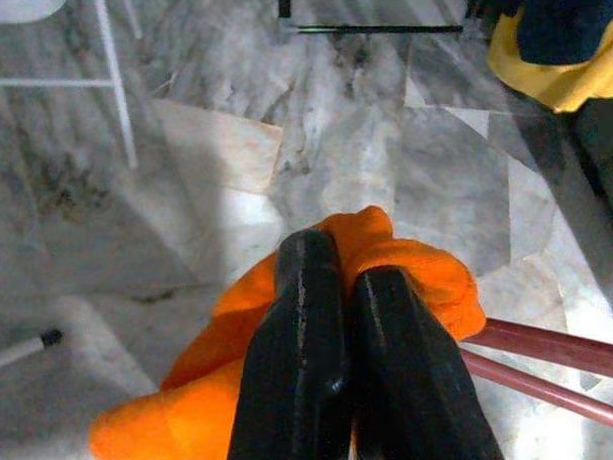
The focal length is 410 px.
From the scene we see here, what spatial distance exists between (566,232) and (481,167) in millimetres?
261

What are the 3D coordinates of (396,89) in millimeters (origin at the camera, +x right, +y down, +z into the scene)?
(241, -377, 1085)

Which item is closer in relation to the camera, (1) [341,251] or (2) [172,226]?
(1) [341,251]

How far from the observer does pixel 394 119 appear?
3.429 ft

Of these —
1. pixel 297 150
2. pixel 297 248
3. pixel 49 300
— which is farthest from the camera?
pixel 297 150

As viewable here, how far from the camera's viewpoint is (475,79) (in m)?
1.141

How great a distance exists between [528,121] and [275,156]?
2.347 ft

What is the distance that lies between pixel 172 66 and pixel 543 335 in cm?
106.1

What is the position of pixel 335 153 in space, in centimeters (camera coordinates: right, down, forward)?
(6.9, -18.3, 98.0)

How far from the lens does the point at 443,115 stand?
1.072 m

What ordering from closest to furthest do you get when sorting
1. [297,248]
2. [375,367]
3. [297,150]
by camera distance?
[375,367], [297,248], [297,150]

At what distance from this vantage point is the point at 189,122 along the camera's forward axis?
3.138 feet

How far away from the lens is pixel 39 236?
813 millimetres

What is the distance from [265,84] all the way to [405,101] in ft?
1.212

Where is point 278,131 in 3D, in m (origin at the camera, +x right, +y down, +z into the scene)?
(-0.067, -0.237, 0.983)

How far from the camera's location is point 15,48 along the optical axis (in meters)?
0.958

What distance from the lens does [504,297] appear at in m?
0.911

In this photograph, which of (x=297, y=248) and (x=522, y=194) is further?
(x=522, y=194)

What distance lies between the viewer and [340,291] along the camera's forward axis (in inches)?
2.84

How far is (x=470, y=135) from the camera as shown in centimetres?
106.1

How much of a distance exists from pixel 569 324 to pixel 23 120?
4.266ft

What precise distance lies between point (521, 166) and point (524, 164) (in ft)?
0.041
